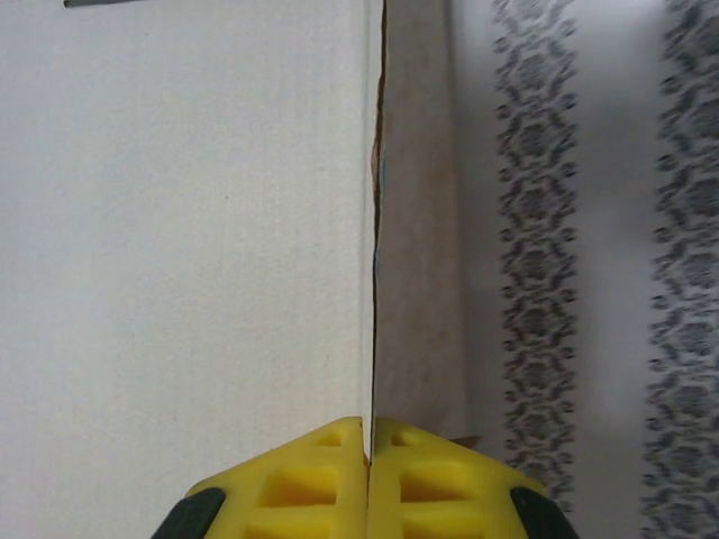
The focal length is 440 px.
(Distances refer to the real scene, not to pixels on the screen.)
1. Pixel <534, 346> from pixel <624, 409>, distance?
Looks like 4 inches.
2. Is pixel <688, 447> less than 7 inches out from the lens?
No
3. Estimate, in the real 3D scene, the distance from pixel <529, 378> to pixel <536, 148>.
Approximately 9 inches.
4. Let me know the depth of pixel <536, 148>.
Looks like 16 inches.
